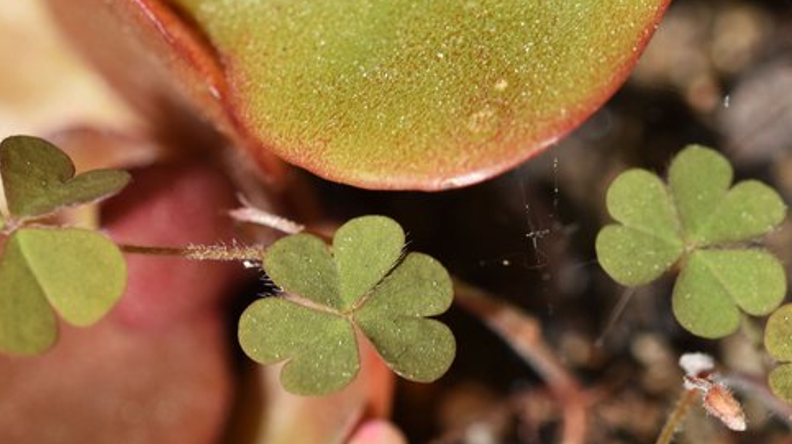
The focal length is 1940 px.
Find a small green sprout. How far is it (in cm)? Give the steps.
Position in the image: (30, 244)
Opposite edges: (2, 141), (56, 339)
Span in the image = sqrt((56 - 2)**2 + (339 - 141)**2) = 205 px
Real span ~ 1.1 cm
Depth = focal length * real span / span in the image = 1940 * 1.1 / 205 = 10.4 cm
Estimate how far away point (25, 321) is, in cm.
10.6
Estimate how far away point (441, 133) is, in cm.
10.6
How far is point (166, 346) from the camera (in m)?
0.128
